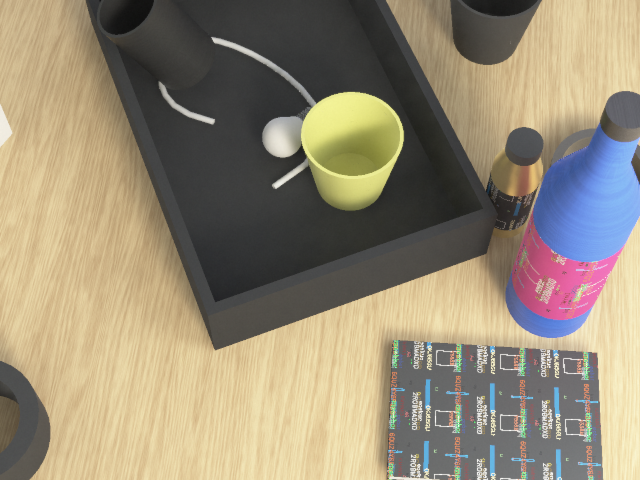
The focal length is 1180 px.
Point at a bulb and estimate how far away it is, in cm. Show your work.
Position in the image: (284, 134)
Edges: (267, 124), (300, 134)
Apparent span = √((300 - 267)² + (134 - 124)²) = 34 px
True span ≈ 3.2 cm
Distance = focal length × true span / apparent span = 1180 × 3.2 / 34 = 111.1 cm
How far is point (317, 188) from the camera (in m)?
1.090
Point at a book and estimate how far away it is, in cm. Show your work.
Position in the image: (493, 413)
Edges: (389, 410), (599, 410)
Apparent span = 599 - 389 = 210 px
True span ≈ 17.6 cm
Distance = focal length × true span / apparent span = 1180 × 17.6 / 210 = 98.9 cm
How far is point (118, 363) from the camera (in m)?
1.018
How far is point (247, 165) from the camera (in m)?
1.106
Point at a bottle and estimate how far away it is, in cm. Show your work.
Position in the image: (578, 226)
Edges: (539, 190), (628, 236)
Apparent span = √((628 - 539)² + (236 - 190)²) = 100 px
True span ≈ 7.3 cm
Distance = focal length × true span / apparent span = 1180 × 7.3 / 100 = 86.1 cm
